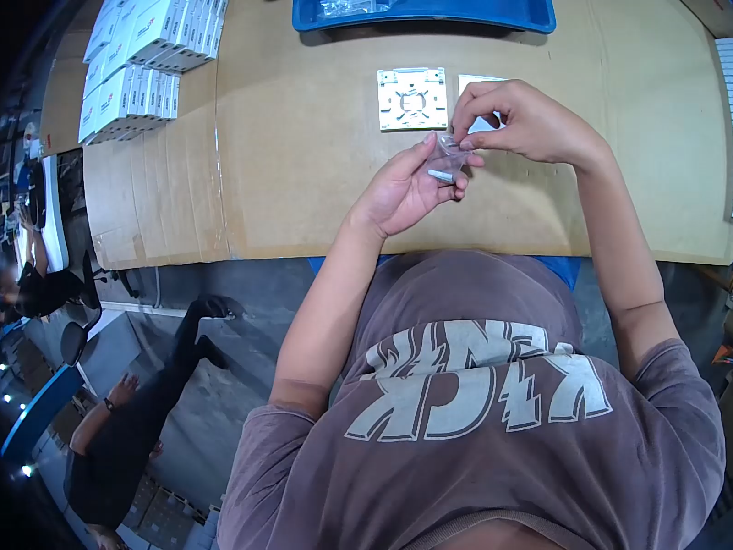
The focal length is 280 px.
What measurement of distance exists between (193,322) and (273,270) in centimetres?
50.6

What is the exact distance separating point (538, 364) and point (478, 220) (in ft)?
0.72

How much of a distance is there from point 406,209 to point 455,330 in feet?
0.54

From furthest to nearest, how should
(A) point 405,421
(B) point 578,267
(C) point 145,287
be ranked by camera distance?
(C) point 145,287 > (B) point 578,267 > (A) point 405,421

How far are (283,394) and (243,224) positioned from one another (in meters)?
0.27

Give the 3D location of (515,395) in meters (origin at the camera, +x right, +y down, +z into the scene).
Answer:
(0.125, 0.103, 0.200)

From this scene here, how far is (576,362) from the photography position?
0.20 metres

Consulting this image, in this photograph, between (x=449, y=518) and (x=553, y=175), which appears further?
(x=553, y=175)

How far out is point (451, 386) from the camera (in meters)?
0.22

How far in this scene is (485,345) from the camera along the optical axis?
9.50 inches

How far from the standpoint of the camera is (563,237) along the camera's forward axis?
0.34 metres

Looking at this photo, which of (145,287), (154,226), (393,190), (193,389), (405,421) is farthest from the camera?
(193,389)

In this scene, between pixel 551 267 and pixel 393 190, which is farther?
pixel 551 267

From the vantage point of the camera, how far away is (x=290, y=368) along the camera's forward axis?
364 millimetres

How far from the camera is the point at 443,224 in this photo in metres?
0.37

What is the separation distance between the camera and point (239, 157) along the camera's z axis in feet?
1.27

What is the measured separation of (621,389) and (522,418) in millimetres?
106

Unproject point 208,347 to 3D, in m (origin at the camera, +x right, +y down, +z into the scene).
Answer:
(-0.915, 0.400, 1.397)

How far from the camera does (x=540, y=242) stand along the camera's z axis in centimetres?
35.5

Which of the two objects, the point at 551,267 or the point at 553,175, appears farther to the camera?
the point at 551,267

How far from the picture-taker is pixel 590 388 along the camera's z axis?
17.5cm

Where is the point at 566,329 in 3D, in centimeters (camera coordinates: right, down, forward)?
(24.2, 6.6, 27.7)

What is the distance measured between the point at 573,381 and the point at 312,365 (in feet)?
1.02
